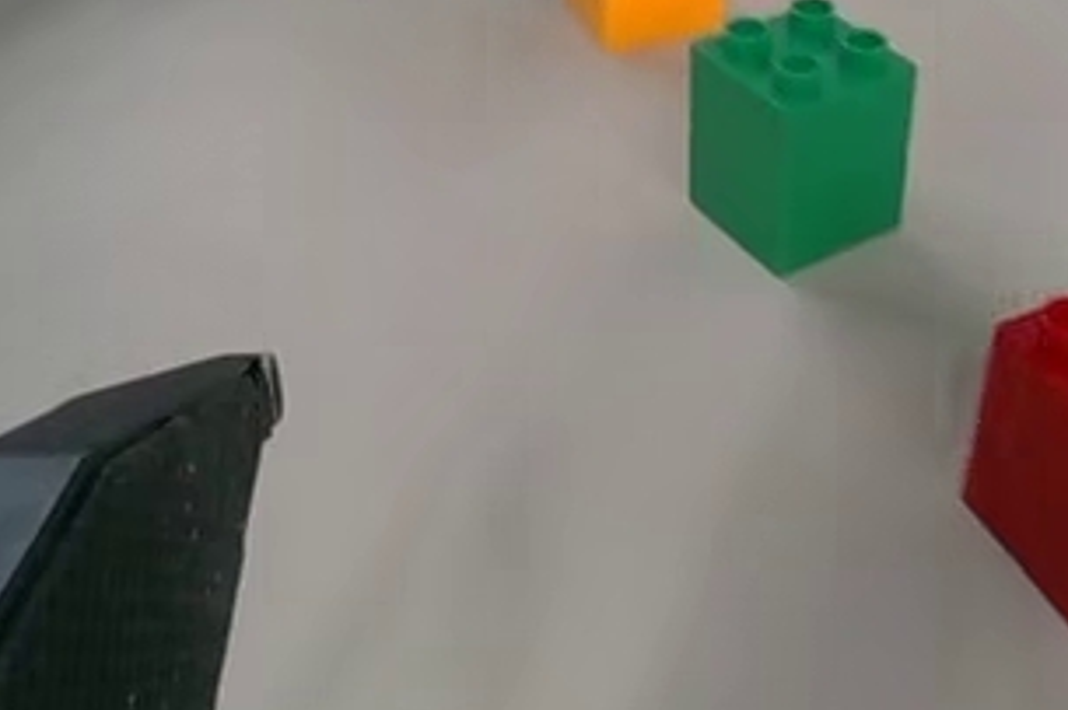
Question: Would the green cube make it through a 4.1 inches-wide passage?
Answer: yes

